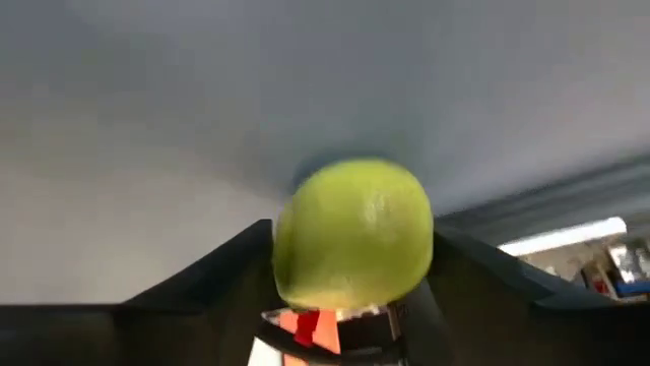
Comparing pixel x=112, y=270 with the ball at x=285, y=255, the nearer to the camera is the ball at x=285, y=255.
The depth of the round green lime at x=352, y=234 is 8.6 centimeters.
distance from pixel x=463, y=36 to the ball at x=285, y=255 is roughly 7.2 centimeters
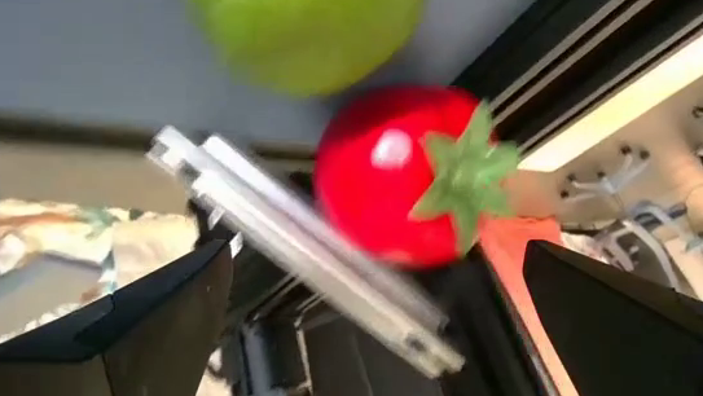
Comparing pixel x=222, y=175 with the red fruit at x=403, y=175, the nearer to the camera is the red fruit at x=403, y=175.
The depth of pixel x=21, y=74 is 12.8 centimeters.
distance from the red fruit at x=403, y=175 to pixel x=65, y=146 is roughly 12.6 centimeters
